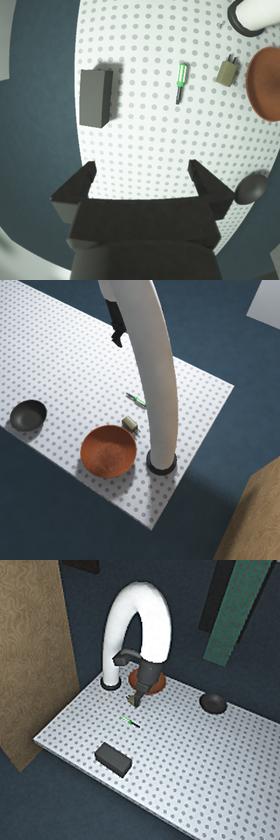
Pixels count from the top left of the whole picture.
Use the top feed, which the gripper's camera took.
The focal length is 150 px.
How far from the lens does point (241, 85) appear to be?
26.8cm

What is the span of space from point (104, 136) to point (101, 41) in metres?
0.219

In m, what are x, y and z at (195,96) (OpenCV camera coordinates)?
(0.113, -0.090, 0.296)

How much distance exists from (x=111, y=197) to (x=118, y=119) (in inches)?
9.53

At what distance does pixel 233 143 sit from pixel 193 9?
0.315m

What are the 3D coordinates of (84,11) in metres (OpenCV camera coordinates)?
(-0.130, -0.287, 0.249)

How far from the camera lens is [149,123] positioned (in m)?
0.333

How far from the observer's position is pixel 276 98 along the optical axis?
0.831 ft

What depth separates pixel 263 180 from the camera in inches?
12.82

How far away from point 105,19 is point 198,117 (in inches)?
11.55

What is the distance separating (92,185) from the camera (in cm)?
43.1

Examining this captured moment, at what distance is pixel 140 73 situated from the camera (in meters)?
0.294

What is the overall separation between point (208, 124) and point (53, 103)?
1073 millimetres

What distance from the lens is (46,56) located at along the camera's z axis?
86.4 cm

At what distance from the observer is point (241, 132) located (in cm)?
30.8

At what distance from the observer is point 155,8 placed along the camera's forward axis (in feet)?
0.763

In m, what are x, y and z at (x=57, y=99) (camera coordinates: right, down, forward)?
(-0.599, -0.290, 0.984)
